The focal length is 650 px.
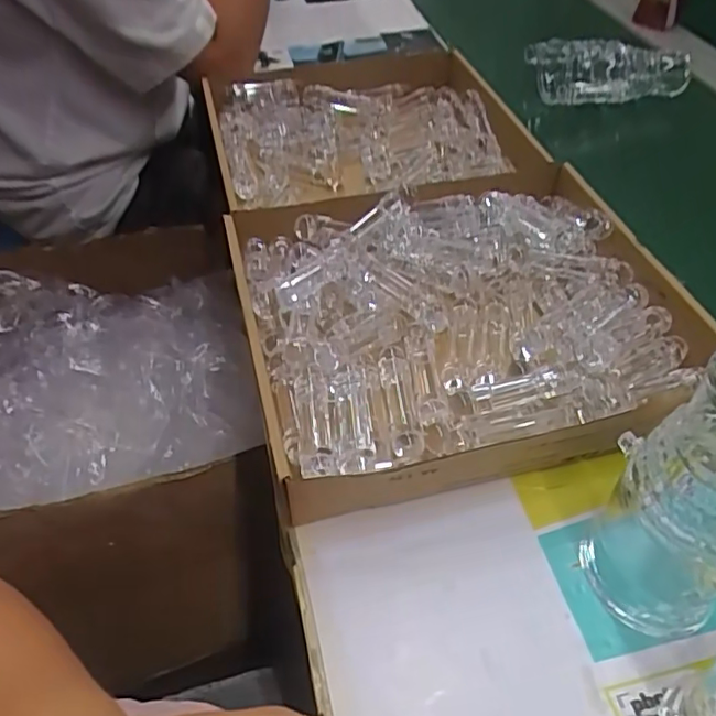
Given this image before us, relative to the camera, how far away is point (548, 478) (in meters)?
0.427

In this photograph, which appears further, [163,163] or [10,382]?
[163,163]

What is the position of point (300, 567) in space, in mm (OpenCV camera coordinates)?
(-35, 127, 391)

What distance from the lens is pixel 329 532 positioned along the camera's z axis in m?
0.404

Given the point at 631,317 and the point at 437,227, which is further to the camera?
the point at 437,227

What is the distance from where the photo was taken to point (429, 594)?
1.239 ft

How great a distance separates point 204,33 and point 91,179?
0.918 feet

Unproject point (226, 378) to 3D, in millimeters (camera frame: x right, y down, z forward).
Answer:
(-144, 22, 708)

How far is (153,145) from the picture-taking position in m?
0.926

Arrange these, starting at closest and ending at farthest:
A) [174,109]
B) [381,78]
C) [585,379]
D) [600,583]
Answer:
[600,583], [585,379], [381,78], [174,109]

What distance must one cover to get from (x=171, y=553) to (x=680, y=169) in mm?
798

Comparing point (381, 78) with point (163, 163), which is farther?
point (163, 163)

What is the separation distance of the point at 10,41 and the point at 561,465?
28.40 inches

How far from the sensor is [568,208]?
57.6cm

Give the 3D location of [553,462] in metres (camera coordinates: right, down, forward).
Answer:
(0.127, 0.068, 0.422)

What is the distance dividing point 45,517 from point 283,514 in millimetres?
259

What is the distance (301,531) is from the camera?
405 millimetres

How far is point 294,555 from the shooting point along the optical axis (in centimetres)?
39.7

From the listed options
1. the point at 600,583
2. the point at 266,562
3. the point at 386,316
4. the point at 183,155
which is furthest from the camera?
the point at 183,155

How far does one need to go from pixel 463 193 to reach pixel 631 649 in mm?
381

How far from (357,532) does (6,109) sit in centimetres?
68.8

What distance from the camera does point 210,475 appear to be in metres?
0.554

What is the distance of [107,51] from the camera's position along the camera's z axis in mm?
705
